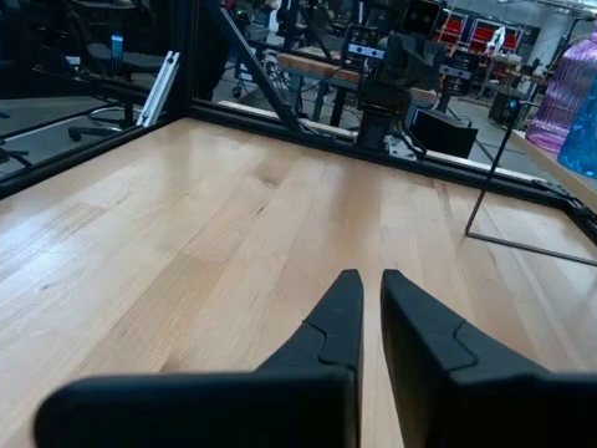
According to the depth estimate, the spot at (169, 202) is 46.7 cm from the camera.
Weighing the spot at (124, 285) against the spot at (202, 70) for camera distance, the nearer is the spot at (124, 285).
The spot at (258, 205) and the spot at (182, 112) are 36.6 cm apart.
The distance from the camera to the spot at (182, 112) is 76.3 cm.
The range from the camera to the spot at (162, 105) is 70.8 cm.
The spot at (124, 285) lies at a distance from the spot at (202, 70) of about 55.7 cm.
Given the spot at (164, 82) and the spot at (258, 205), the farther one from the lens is the spot at (164, 82).
